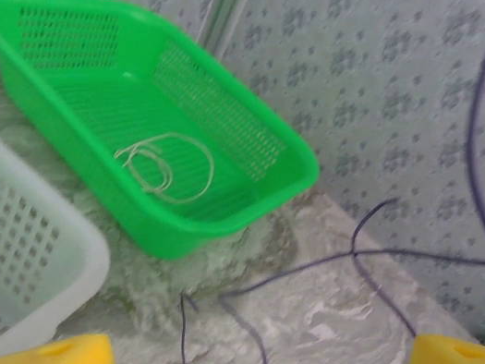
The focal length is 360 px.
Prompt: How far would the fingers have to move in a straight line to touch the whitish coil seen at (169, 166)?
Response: 40.0 cm

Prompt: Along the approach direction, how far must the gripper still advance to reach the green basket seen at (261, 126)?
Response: 42.5 cm

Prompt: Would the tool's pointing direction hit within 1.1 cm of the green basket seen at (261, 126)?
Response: no

